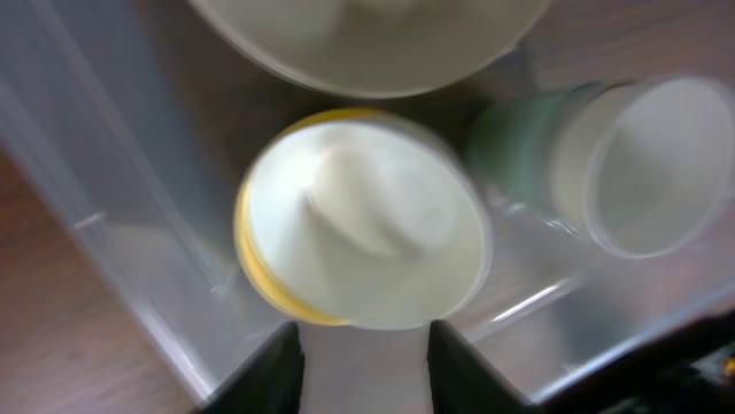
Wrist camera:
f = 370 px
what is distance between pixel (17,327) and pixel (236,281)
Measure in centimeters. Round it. 13
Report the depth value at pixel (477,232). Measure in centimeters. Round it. 17
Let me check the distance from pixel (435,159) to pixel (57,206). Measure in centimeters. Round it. 22
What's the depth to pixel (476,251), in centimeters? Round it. 18
